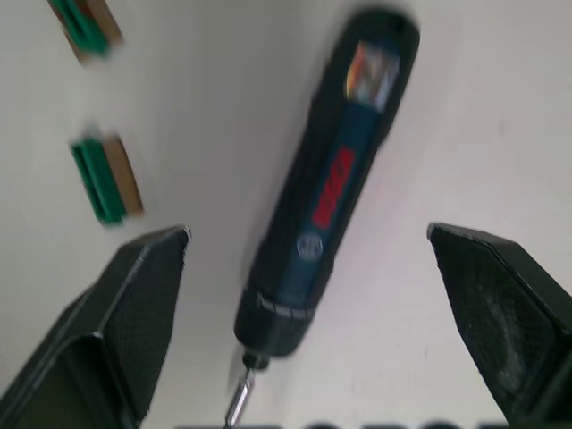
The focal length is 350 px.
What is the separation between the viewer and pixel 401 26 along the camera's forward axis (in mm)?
153

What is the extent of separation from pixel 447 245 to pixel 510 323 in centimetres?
2.8

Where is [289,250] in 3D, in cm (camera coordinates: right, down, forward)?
(0.1, 1.9, 16.5)

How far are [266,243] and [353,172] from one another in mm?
54

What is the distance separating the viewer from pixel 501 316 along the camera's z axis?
0.07 m

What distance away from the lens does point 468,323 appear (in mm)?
83

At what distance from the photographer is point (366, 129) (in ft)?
0.51

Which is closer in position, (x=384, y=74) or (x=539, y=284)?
(x=539, y=284)

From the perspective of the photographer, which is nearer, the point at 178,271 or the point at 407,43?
the point at 178,271

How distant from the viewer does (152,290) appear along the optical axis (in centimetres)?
7.6

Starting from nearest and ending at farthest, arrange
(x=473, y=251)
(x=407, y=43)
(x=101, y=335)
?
(x=101, y=335), (x=473, y=251), (x=407, y=43)

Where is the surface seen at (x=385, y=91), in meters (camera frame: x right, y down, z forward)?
(0.044, -0.053, 0.155)

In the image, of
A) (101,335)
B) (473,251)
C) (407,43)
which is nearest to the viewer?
(101,335)

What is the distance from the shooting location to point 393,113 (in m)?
0.16

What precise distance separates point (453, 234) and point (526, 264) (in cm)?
2.2

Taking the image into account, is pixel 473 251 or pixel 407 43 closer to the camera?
pixel 473 251

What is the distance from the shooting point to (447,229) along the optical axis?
9.4 cm

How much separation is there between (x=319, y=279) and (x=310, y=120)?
0.08 m

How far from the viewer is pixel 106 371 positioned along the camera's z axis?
2.38 inches

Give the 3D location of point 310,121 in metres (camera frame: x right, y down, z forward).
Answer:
(0.012, -0.043, 0.167)

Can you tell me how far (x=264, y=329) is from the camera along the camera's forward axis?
0.17 m

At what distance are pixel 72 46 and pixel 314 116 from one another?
131 millimetres

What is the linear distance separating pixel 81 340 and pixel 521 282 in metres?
0.08
